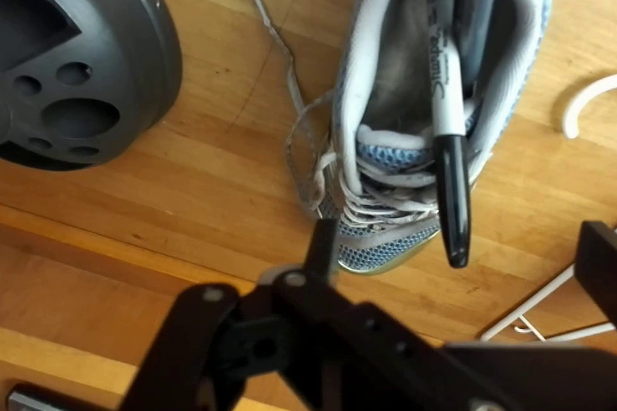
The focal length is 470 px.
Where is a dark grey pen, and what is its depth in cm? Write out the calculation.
Position in the image: (474, 8)
Endpoints: (455, 22), (489, 26)
Size in the image = sqrt((489 - 455)^2 + (26 - 22)^2) = 34 px
True size: about 1.1 cm
Distance = focal length * true size / size in the image = 470 * 1.1 / 34 = 15.2 cm
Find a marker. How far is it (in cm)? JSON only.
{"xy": [445, 63], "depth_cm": 17.3}
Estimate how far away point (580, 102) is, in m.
0.272
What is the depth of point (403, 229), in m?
0.261
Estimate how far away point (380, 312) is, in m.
0.096
